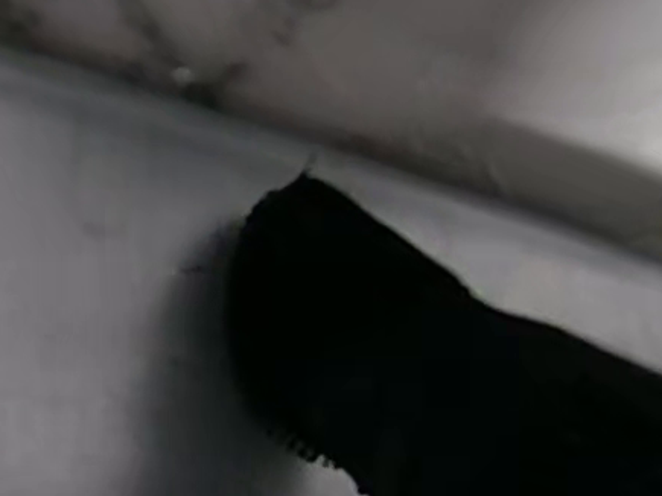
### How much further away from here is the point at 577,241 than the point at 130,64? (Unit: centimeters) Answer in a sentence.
I'd say 3.5 centimeters.

